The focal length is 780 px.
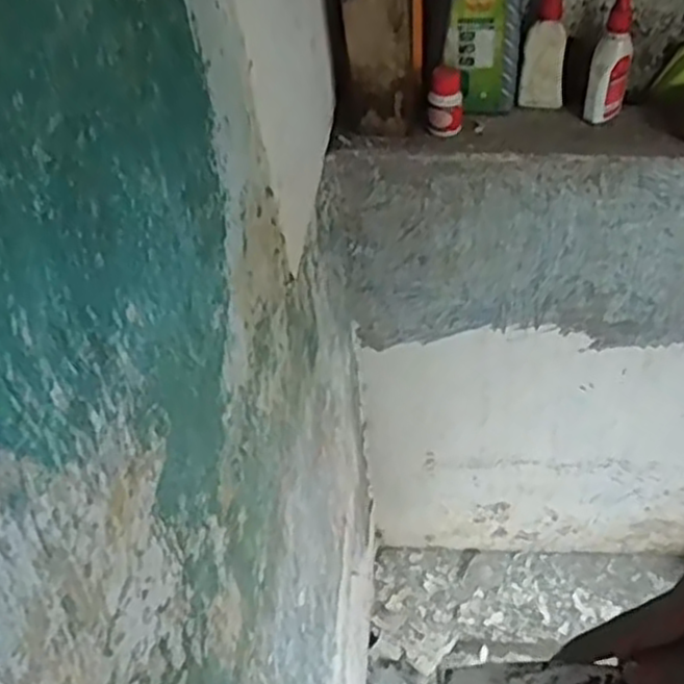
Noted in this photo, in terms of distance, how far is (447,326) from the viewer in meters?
1.116

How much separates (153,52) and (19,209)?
0.169m

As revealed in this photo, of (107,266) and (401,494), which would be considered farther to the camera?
(401,494)

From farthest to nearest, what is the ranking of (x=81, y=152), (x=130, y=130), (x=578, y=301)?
(x=578, y=301) → (x=130, y=130) → (x=81, y=152)

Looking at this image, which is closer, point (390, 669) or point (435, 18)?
point (435, 18)

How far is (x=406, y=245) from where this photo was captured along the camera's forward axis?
3.370ft

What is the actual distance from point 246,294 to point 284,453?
0.645 feet

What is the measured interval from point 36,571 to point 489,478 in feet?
3.692

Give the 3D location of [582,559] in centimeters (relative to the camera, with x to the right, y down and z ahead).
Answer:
(48.3, 43.7, 150.0)

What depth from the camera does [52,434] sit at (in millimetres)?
344

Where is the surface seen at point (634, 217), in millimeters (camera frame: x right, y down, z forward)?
(367, -156, 950)

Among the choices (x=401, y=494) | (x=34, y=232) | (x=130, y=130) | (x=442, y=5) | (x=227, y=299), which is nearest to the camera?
(x=34, y=232)

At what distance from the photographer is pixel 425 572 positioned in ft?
5.017

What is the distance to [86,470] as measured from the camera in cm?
37.1

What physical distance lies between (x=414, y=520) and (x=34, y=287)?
123.2cm

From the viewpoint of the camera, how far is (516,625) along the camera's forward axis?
1446 mm

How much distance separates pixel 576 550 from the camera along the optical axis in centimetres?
149.9

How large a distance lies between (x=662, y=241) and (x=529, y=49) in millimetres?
292

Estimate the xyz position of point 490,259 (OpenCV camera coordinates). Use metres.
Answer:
(0.199, -0.108, 1.026)

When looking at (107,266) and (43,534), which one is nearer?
(43,534)

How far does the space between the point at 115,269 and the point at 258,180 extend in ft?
0.915

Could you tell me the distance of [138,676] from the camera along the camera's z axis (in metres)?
0.427

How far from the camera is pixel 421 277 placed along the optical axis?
3.485ft
